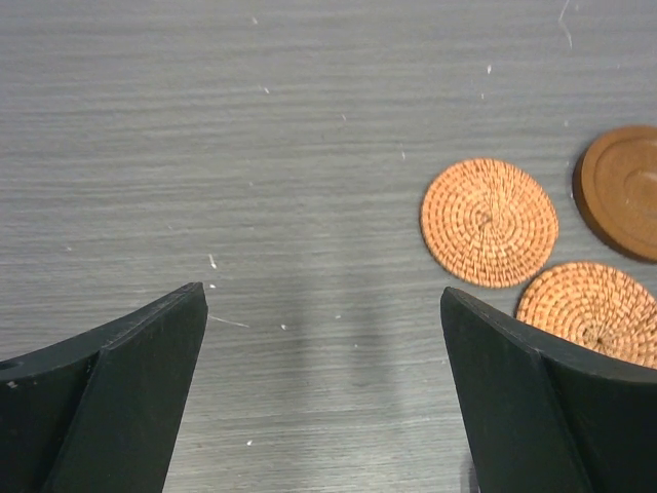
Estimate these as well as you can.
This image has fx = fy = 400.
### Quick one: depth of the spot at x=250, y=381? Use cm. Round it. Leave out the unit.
26

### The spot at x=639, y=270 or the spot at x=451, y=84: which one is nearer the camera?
spot at x=639, y=270

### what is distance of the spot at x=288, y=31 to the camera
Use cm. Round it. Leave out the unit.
34

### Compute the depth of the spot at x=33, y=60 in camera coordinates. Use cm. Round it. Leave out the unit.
32

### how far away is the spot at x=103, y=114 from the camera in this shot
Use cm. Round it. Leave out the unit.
31

